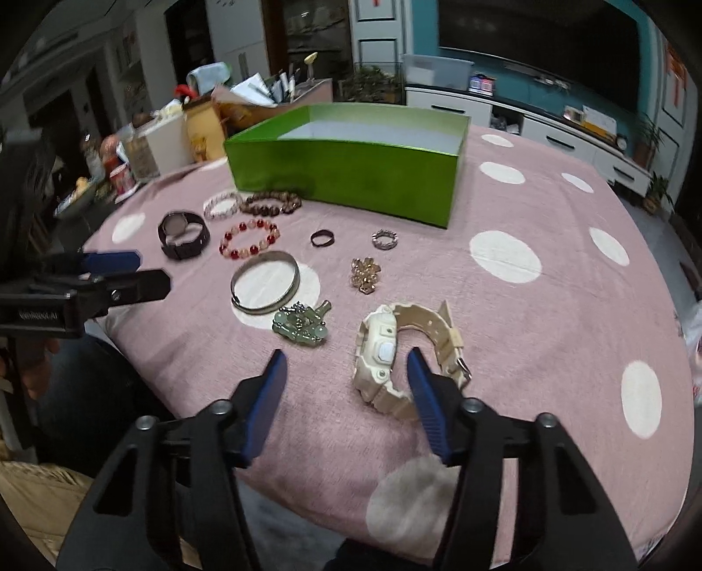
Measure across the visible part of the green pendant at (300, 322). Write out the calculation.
Physical size ≈ 2.6 cm
Endpoints: (298, 344), (303, 304)
Size in pixels = √((303 − 298)² + (344 − 304)²) = 40 px
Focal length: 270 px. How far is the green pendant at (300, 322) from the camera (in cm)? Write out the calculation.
Depth = focal length × physical size / size in pixels = 270 × 2.6 / 40 = 17.6 cm
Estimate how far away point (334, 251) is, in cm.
23.0
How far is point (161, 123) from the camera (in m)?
0.376
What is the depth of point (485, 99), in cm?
130.1
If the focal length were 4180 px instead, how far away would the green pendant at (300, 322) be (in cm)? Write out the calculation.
Depth = focal length × physical size / size in pixels = 4180 × 2.6 / 40 = 271.7 cm
